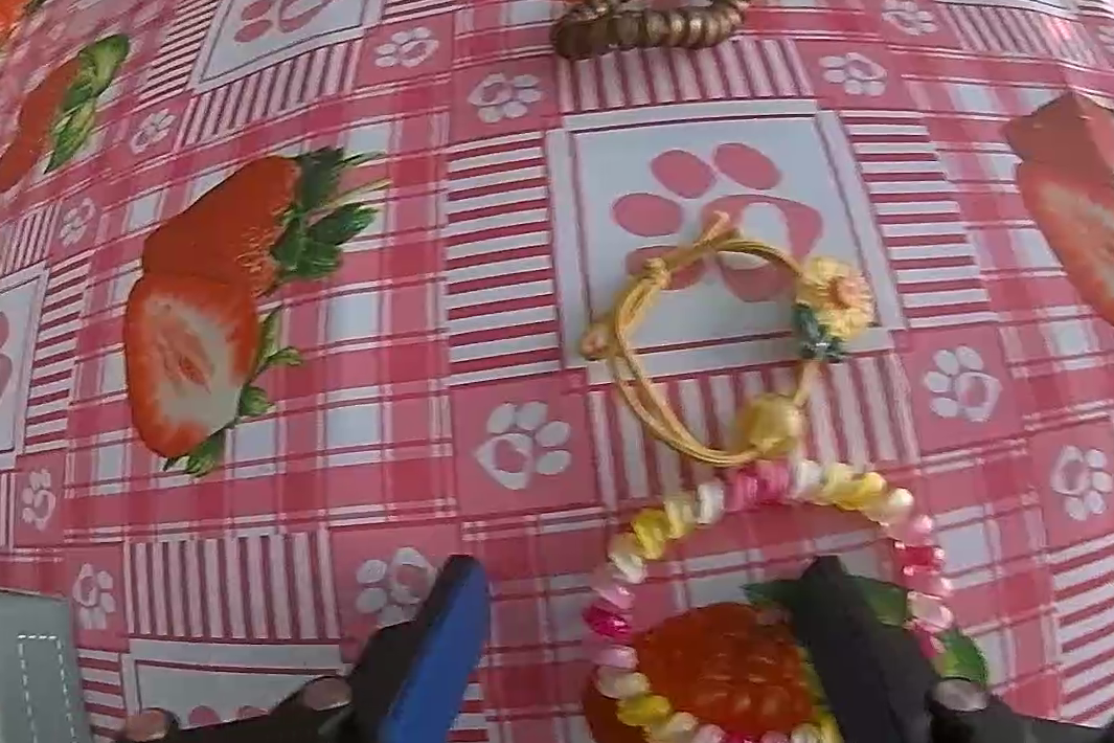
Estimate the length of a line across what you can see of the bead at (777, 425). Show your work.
True size ~ 1.3 cm
Opposite edges: (736, 425), (802, 425)
Size in the image = 802 - 736 = 66 px
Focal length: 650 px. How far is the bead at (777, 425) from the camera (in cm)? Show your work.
Distance = focal length * true size / size in the image = 650 * 1.3 / 66 = 12.8 cm
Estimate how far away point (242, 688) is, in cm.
11.5
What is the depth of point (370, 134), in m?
0.153
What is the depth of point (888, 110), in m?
0.156
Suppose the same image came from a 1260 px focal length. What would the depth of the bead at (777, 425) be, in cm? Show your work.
Distance = focal length * true size / size in the image = 1260 * 1.3 / 66 = 24.8 cm
